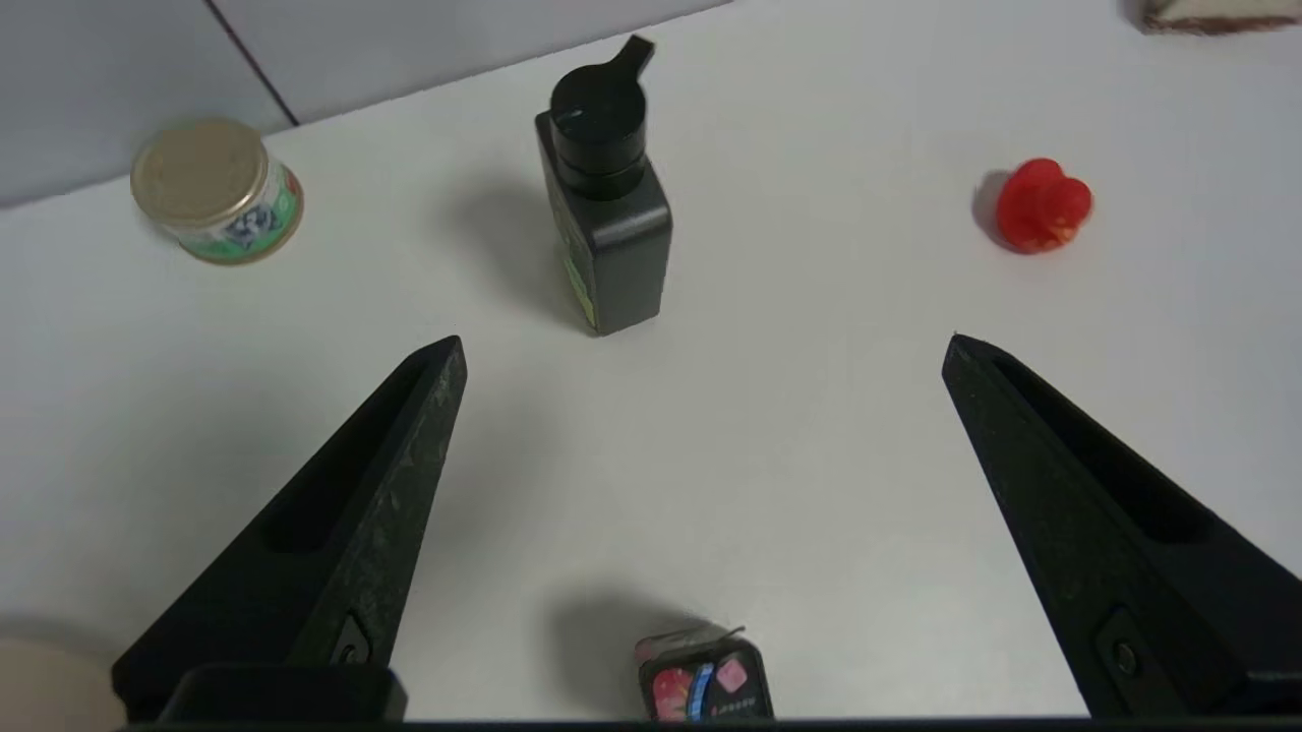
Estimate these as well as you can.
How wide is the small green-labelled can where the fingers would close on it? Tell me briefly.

To grasp the small green-labelled can, the gripper must open about 62 millimetres.

